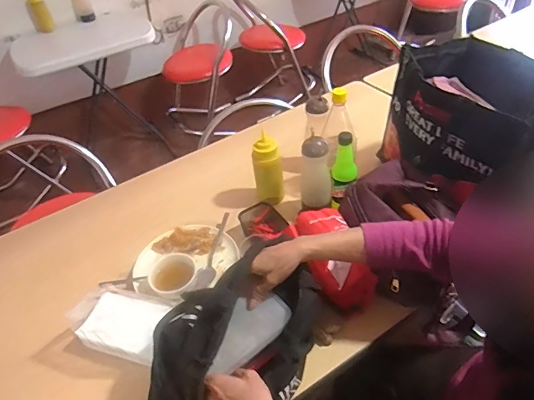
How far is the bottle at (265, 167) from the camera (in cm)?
100.1
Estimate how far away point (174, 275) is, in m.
0.846
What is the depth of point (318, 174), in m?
0.915
